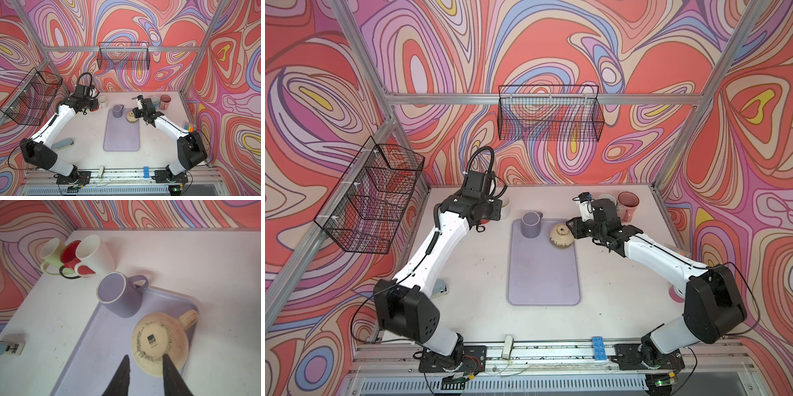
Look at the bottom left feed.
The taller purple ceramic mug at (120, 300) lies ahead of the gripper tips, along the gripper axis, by 14 cm.
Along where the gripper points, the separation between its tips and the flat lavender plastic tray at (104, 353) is 13 cm.
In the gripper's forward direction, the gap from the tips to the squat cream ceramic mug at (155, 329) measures 7 cm.
